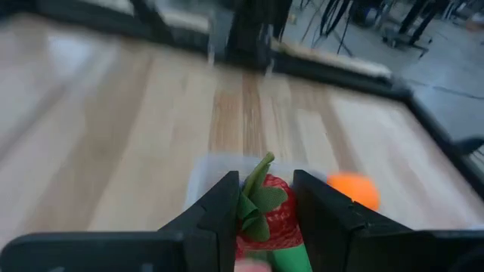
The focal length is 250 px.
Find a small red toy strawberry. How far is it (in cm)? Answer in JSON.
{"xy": [269, 233], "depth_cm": 9.0}
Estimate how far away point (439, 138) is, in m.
0.44
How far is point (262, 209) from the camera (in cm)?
8.8
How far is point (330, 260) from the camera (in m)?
0.07
